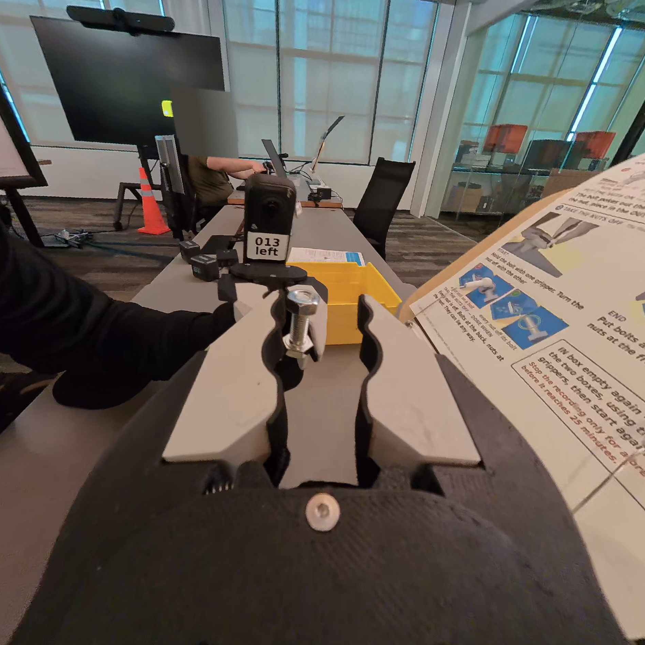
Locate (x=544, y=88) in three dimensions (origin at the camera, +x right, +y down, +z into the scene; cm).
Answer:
(337.4, -355.0, 418.6)

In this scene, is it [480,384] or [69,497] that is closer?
[480,384]

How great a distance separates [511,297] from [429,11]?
5.87 meters

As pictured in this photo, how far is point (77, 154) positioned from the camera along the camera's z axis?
422.9cm

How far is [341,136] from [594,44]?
3743mm

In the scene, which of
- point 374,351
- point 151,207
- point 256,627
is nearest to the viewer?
point 256,627

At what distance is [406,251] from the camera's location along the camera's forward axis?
3.33m

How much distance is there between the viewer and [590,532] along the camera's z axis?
0.14 meters

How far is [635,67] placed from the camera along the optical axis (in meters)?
3.95

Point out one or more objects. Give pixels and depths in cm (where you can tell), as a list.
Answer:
- yellow bin (352, 293)
- bolt (300, 323): 14.8 cm
- instruction sheet (548, 368): 20.0 cm
- grey table (324, 229): 139.5 cm

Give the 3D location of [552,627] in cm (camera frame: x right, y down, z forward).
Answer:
(3.2, 4.2, 3.8)

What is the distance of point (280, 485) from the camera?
32.5 cm

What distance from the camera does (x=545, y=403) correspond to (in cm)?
18.7

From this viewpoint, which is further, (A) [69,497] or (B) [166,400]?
(A) [69,497]

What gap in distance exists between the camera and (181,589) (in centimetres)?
4.1

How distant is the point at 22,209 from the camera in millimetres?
2586

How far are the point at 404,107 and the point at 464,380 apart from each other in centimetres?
577.8

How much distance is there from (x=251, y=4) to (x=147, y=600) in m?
5.71
